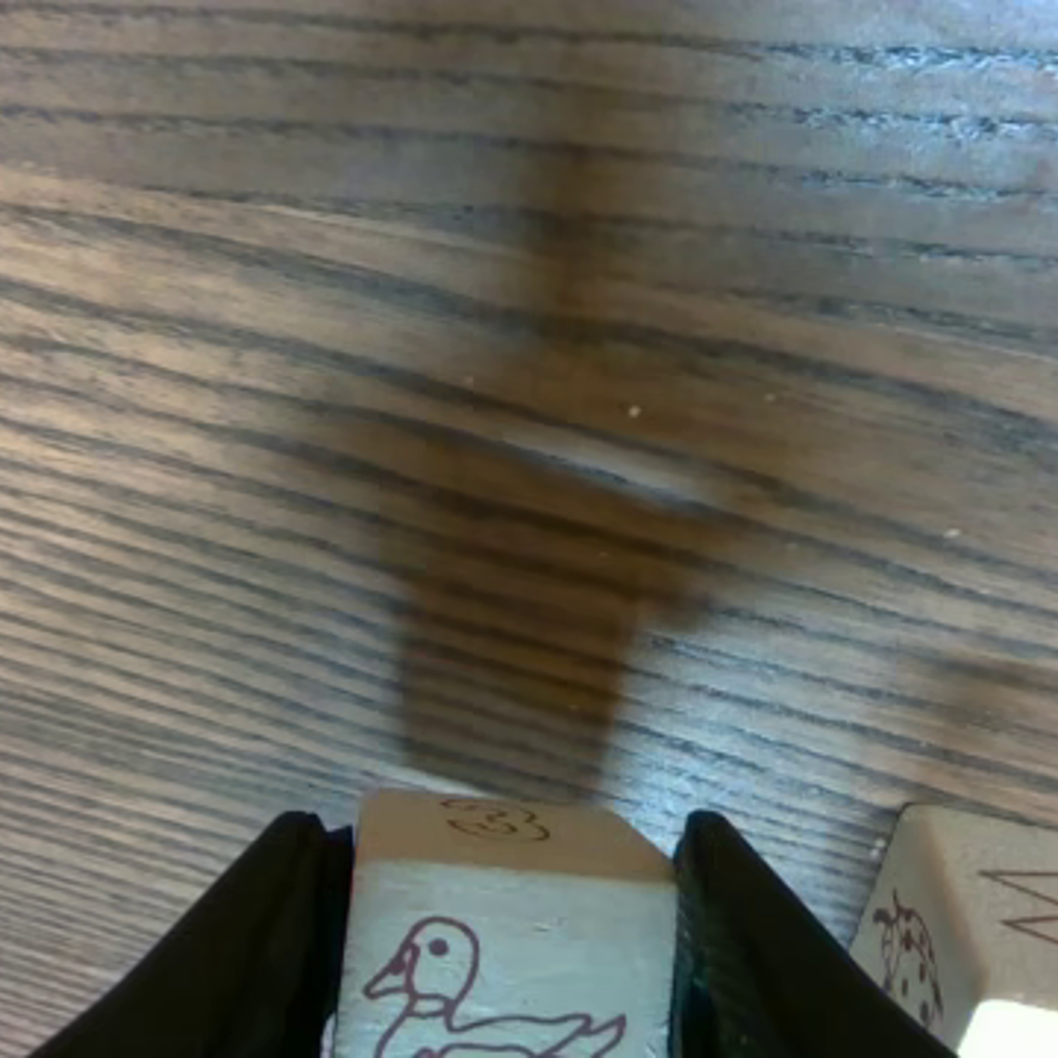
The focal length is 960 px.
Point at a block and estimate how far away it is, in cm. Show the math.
Position in the image: (509, 953)
Edge pixels: (351, 922), (673, 950)
Size in the image = √((673 - 351)² + (950 - 922)²) = 323 px
True size ≈ 2.8 cm
Depth = focal length · true size / size in the image = 960 · 2.8 / 323 = 8.3 cm
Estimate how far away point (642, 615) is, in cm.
11.6
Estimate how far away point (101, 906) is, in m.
0.150
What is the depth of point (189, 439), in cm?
11.9
